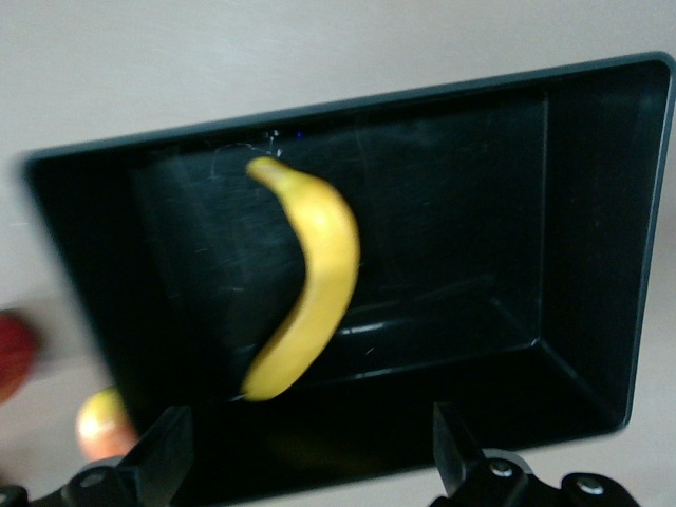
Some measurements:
Which way, left or right, would the banana located at column 320, row 217 travel in the picture if someone kicked it straight away from the small red apple located at column 17, row 342?
=> right
Sorting the banana located at column 320, row 217 and the small red apple located at column 17, row 342 by pixel row counted from the top, largest first, which ends up first in the list: the small red apple located at column 17, row 342 or the banana located at column 320, row 217?
=> the small red apple
Turn the photo upside down with a half-turn. Is the small red apple located at column 17, row 342 then to the left or right of the banana located at column 320, row 217?
=> right
